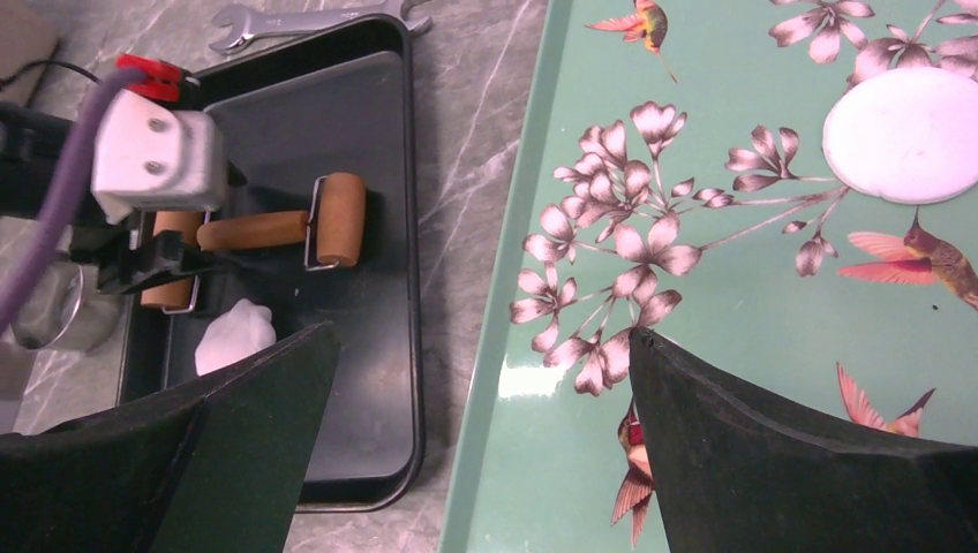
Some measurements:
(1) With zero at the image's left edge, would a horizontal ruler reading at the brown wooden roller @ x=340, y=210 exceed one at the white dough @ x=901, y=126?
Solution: no
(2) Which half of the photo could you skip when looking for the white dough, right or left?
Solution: left
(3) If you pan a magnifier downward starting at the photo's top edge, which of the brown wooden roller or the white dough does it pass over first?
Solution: the white dough
